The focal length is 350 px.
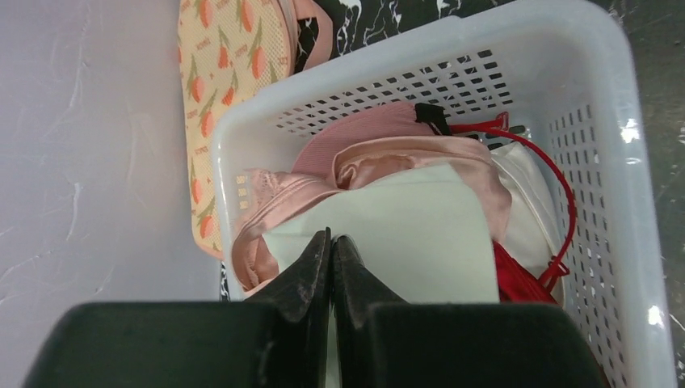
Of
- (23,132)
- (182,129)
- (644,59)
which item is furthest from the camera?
(182,129)

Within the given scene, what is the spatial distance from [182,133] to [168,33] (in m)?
0.12

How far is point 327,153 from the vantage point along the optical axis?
0.875 ft

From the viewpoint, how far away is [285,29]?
0.32m

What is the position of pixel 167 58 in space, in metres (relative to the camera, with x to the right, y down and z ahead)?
(-0.198, -0.163, 0.407)

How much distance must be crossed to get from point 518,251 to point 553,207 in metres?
0.04

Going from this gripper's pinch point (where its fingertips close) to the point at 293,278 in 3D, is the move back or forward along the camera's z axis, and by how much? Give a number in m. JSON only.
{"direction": "back", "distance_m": 0.057}

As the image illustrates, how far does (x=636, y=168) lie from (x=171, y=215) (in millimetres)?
452

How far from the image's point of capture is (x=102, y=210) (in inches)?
14.70

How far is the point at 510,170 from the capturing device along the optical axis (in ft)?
0.75

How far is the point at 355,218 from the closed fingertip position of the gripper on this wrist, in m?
0.04

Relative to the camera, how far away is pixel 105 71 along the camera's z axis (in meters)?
0.35

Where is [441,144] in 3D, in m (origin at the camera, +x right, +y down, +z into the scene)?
(0.066, -0.033, 0.218)

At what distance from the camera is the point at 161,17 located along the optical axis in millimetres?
394

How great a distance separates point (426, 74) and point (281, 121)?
11.5 centimetres

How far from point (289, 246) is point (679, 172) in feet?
0.77

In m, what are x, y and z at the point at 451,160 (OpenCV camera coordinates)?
(0.069, -0.022, 0.211)

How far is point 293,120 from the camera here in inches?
10.38

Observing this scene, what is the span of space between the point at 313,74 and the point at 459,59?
0.279ft

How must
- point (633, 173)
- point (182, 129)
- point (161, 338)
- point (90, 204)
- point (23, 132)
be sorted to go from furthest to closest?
point (182, 129) → point (90, 204) → point (23, 132) → point (633, 173) → point (161, 338)

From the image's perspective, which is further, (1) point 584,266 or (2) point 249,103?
(2) point 249,103

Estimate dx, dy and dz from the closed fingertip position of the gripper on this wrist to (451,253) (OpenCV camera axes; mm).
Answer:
(58, 9, 20)

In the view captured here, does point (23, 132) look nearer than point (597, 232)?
No

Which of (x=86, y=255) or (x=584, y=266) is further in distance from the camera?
(x=86, y=255)

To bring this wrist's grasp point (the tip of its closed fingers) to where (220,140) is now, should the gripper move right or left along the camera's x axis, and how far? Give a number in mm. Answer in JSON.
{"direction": "left", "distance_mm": 89}

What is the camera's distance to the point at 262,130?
0.28 m

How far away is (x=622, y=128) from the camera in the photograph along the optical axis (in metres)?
0.14
